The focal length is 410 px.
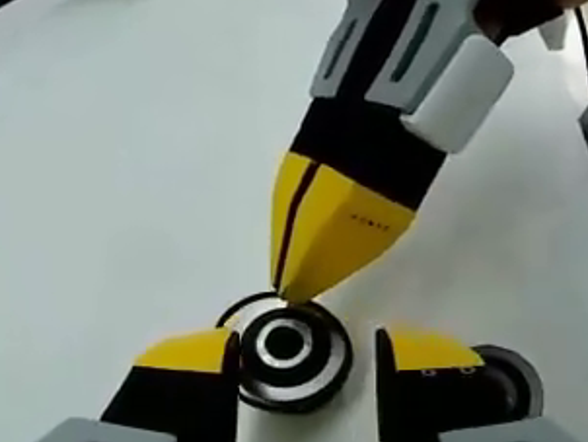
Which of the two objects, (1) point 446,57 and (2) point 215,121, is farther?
(2) point 215,121

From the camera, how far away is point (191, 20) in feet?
1.38

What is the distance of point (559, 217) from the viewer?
180mm

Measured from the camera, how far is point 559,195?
0.621 ft

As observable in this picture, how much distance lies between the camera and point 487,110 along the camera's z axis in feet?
0.32

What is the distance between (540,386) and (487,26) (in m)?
0.12

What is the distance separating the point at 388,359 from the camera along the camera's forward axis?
9.7 centimetres

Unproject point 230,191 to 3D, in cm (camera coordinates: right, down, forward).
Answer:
(-3.4, -1.5, 22.3)

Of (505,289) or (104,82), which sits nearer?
(505,289)

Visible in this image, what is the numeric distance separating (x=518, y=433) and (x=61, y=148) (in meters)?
0.31

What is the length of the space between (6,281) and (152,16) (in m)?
0.39

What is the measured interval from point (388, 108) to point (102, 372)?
0.15 metres

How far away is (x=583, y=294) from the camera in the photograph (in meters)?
0.15

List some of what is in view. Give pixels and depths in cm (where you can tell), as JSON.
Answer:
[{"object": "rubber ring", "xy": [234, 310]}, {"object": "held wheel", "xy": [287, 355], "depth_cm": 13.8}]

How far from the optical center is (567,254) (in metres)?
0.17

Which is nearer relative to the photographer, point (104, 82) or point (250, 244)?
point (250, 244)

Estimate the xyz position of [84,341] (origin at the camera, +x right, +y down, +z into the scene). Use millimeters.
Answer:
(-95, 59, 167)

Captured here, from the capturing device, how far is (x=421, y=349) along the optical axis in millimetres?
98
